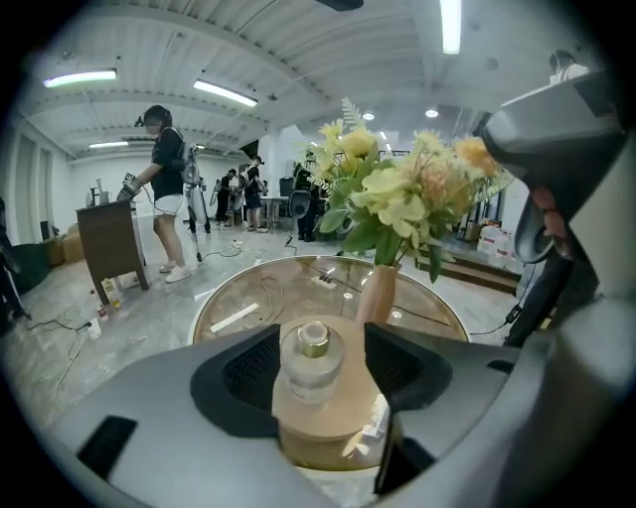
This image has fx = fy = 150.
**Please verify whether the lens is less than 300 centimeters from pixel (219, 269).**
yes

